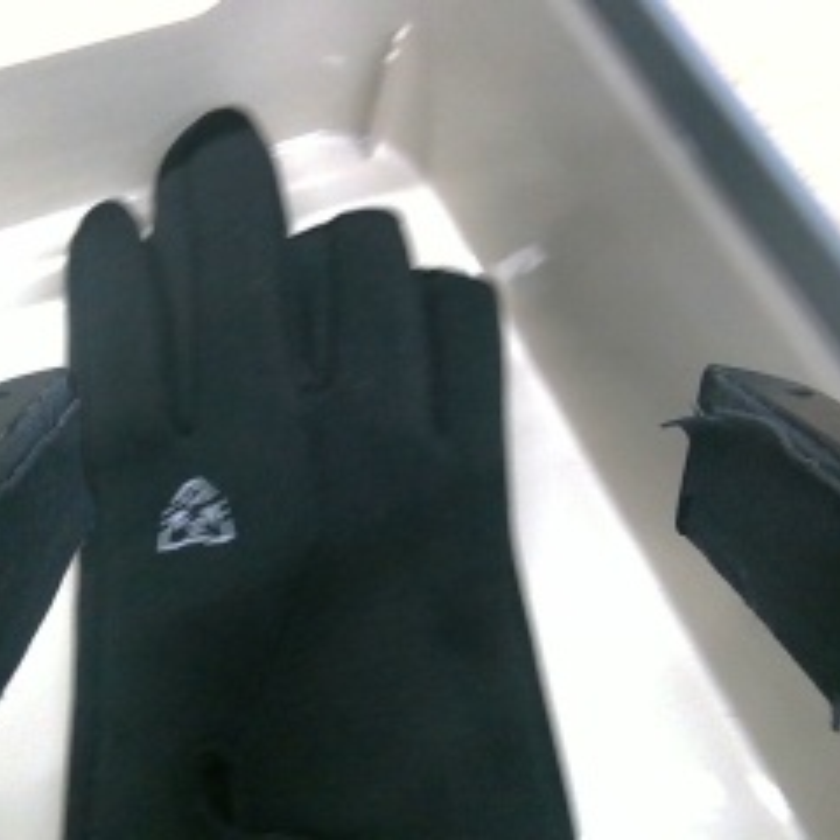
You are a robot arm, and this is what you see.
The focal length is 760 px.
Sliding a ruler held flat across the picture from its top edge downward, which of the white emblem or the glove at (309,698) does the ruler reach first?
the white emblem

Dragging the white emblem to the left in the image: away from the centre or toward the centre?
away from the centre

Right or left: which direction should I push the white emblem to widen its gap from the photo's centre line?
left

